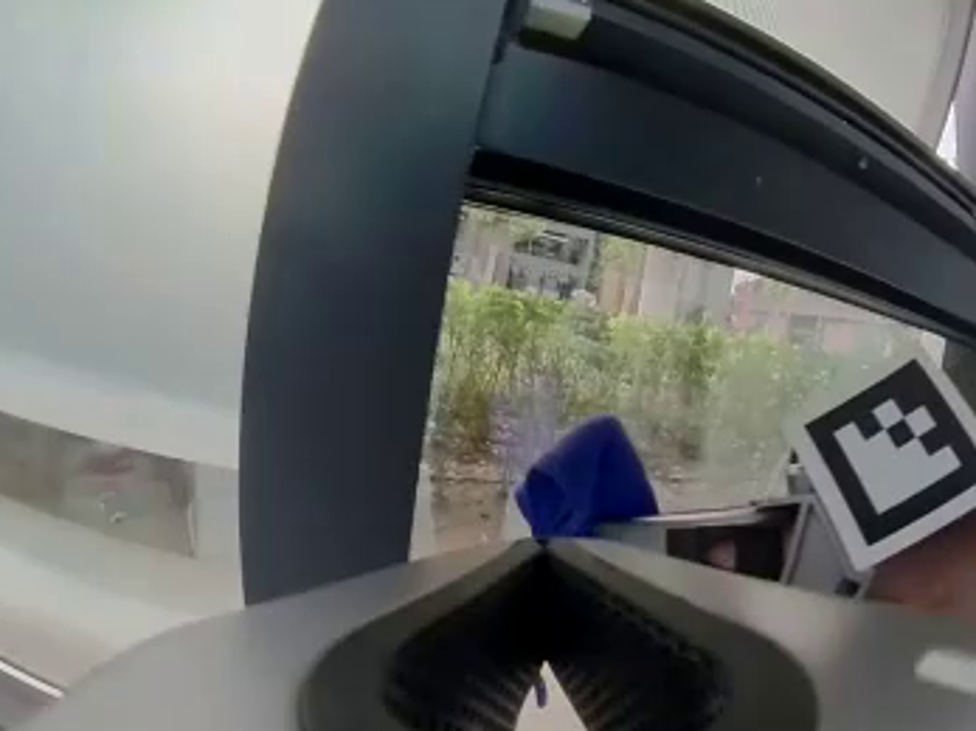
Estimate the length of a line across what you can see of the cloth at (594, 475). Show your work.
Physical span ~ 7.2 cm
Edges: (516, 502), (639, 461)
Apparent span = sqrt((639 - 516)**2 + (502 - 461)**2) = 130 px
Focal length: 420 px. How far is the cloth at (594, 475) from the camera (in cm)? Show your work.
Depth = focal length * physical span / apparent span = 420 * 7.2 / 130 = 23.3 cm
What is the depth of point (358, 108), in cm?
14.5
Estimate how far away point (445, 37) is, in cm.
15.0
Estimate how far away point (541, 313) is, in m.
0.345
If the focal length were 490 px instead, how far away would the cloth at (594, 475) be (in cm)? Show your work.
Depth = focal length * physical span / apparent span = 490 * 7.2 / 130 = 27.1 cm
